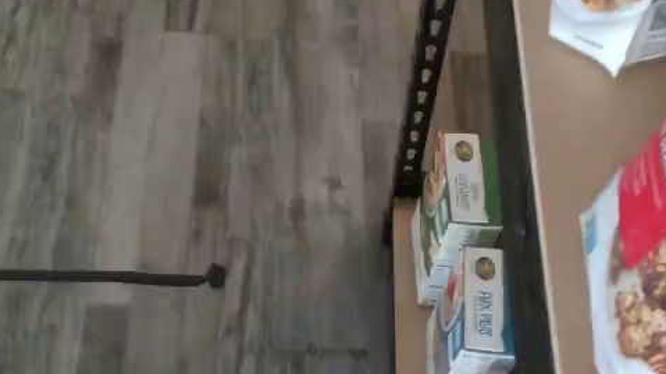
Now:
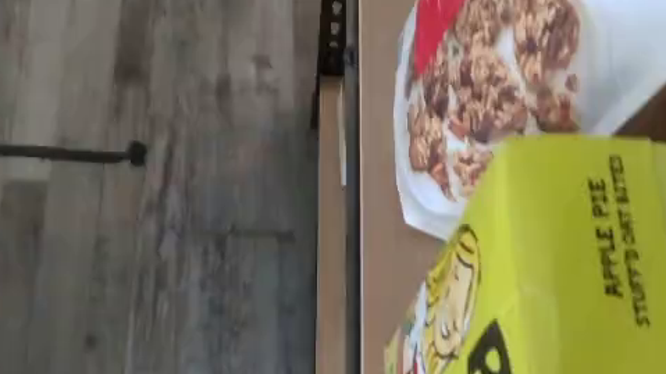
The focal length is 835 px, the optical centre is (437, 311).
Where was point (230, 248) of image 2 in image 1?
[307, 367]
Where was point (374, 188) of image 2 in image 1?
[571, 367]
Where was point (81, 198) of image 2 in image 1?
[162, 321]
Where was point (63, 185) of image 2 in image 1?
[145, 309]
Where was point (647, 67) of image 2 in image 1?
out of view
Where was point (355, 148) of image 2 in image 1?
[537, 321]
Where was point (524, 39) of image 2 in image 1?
out of view
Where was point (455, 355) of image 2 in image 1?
out of view
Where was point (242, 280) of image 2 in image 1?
out of view
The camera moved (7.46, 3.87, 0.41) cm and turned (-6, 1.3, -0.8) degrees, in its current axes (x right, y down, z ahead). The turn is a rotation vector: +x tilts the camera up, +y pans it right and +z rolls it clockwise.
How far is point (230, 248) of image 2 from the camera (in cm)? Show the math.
In image 1: (307, 367)
Lens distortion: small
With the camera's turn undone = (307, 367) rotated by (6, -1.3, 0.8) degrees = (288, 278)
Parallax in x = 288 − 230 = 58 px
Pixels from centre = 288 − 437 = -149 px
Depth = (focal length × move right − pixels from centre × move ahead) ÷ parallax = (835 × 7.46 − (-149) × 0.41) ÷ 58 = (6229.1 − (-61.09)) ÷ 58 = 6290.19 ÷ 58 = 108.5 cm
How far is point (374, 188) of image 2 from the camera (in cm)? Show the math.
In image 1: (571, 367)
Lens distortion: small
With the camera's turn undone = (571, 367) rotated by (6, -1.3, 0.8) degrees = (551, 281)
Parallax in x = 551 − 374 = 177 px
Pixels from centre = 551 − 437 = 114 px
Depth = (focal length × move right − pixels from centre × move ahead) ÷ parallax = (835 × 7.46 − 114 × 0.41) ÷ 177 = (6229.1 − 46.74) ÷ 177 = 6182.36 ÷ 177 = 34.9 cm
